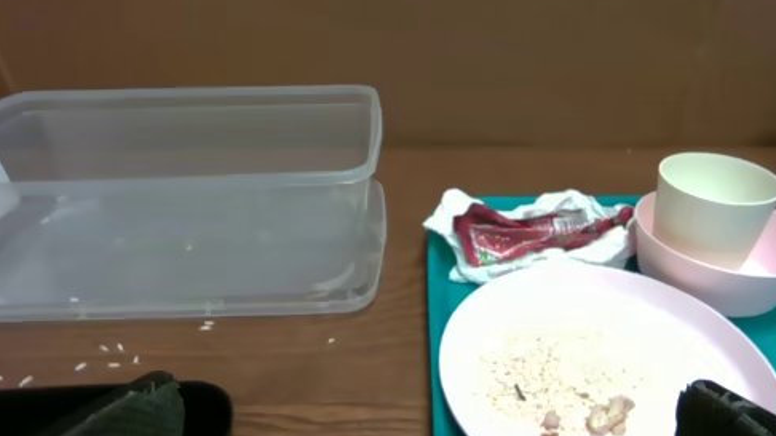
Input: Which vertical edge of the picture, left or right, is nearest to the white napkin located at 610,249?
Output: right
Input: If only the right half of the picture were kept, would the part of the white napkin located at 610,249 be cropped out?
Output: no
